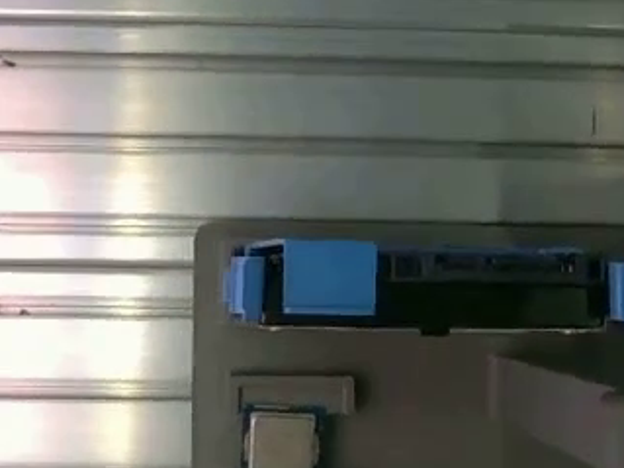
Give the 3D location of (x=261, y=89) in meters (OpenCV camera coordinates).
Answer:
(-0.025, -0.071, 0.382)

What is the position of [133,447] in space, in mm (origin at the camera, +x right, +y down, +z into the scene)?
(-86, 103, 367)

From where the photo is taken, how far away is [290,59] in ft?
1.27

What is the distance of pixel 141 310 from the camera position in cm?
37.1

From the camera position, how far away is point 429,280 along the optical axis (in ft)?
0.74

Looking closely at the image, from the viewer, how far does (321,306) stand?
0.714ft

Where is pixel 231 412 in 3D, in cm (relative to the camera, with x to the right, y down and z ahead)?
(-3.8, 8.3, 35.9)

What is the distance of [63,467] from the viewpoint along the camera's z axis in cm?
36.3

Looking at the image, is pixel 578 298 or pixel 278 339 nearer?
pixel 578 298

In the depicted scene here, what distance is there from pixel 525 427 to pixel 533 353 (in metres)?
0.05

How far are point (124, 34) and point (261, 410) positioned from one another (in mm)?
193

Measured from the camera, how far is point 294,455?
353 millimetres

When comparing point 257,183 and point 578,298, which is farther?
point 257,183

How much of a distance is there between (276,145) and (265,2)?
7.1cm

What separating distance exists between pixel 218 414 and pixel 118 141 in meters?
0.14

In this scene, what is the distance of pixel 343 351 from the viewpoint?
0.37m

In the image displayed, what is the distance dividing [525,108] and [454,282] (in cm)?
19.4

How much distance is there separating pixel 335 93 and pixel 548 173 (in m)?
0.11

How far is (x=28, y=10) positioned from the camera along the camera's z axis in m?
0.37

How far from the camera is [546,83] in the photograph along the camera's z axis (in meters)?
0.40
